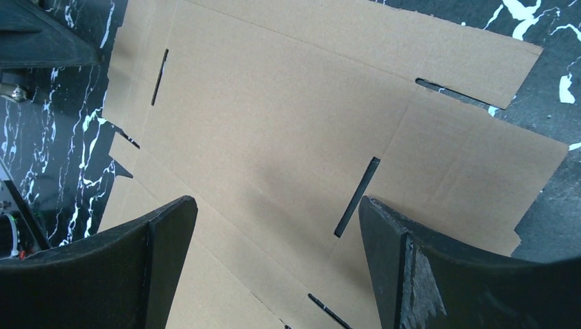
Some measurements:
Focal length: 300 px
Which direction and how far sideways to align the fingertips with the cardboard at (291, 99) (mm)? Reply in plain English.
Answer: To line the gripper up with the cardboard, it needs to move 9 mm right.
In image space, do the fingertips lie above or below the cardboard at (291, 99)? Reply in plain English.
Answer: In the 2D image, the fingertips are below the cardboard at (291, 99).
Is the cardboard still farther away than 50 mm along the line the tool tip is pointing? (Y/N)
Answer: Y
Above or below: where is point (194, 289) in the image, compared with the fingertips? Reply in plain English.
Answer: Point (194, 289) appears below the fingertips in the image.
